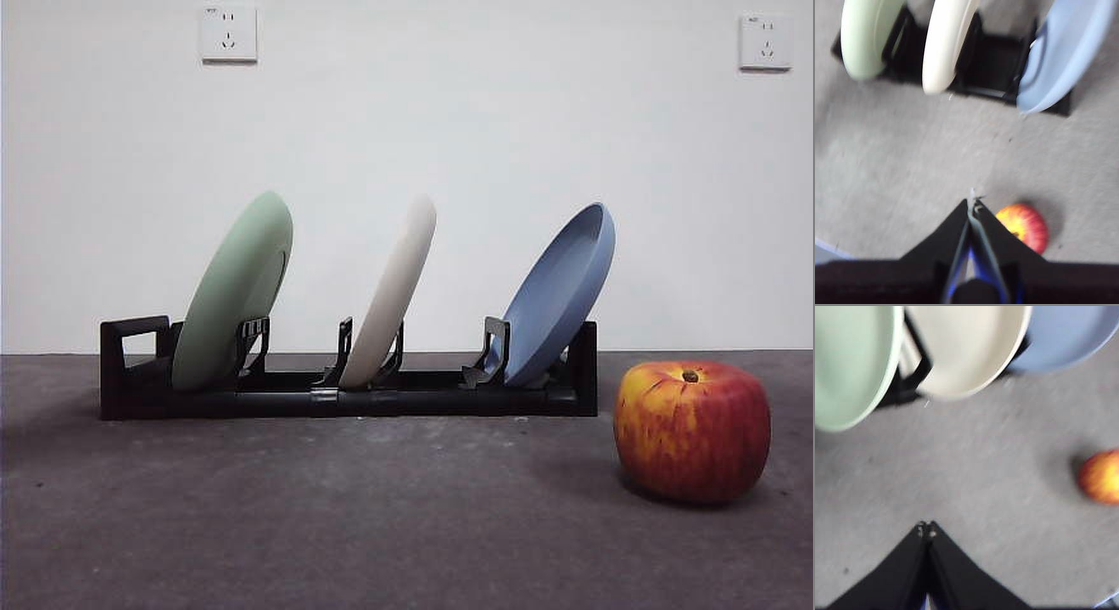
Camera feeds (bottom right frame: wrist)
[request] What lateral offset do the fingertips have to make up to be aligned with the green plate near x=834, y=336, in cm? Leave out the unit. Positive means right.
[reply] -9.1
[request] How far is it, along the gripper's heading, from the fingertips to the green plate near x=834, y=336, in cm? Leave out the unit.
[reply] 29.0
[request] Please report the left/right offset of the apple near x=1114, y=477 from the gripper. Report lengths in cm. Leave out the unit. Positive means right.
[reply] 22.0
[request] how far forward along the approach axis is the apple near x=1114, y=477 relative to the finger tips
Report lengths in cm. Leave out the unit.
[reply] 31.3
